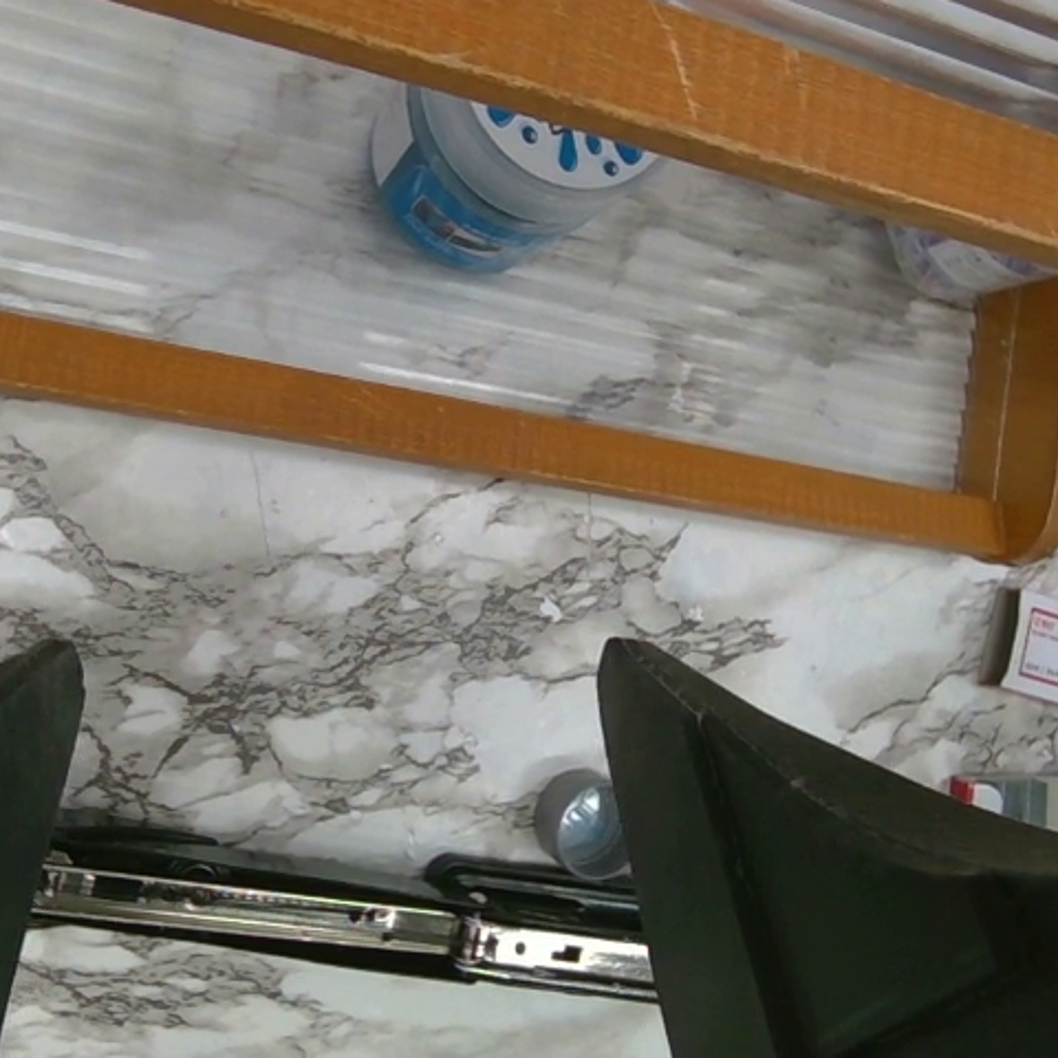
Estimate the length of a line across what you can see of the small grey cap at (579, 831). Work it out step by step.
Real span ≈ 3.5 cm
Edge pixels: (566, 773), (591, 880)
Span in pixels = sqrt((591 - 566)^2 + (880 - 773)^2) = 110 px
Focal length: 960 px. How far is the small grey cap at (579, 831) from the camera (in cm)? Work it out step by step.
Distance = focal length * real span / span in pixels = 960 * 3.5 / 110 = 30.5 cm
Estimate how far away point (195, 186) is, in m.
0.282
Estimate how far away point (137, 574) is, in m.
0.281
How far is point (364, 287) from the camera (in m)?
0.295
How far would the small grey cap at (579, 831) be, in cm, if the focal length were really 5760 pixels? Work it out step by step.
Distance = focal length * real span / span in pixels = 5760 * 3.5 / 110 = 183.3 cm
